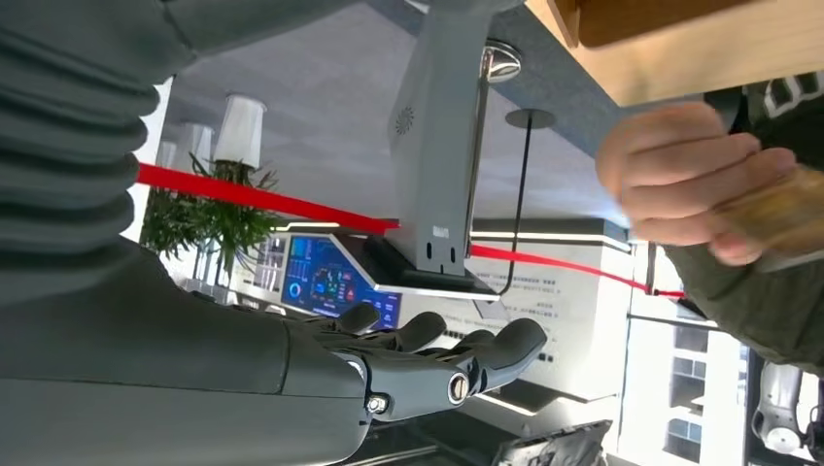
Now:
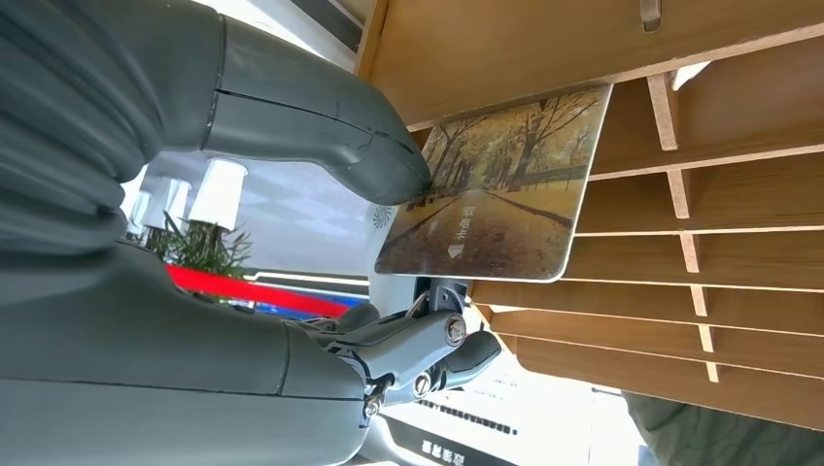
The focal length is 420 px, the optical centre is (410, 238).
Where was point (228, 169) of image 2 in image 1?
[247, 106]
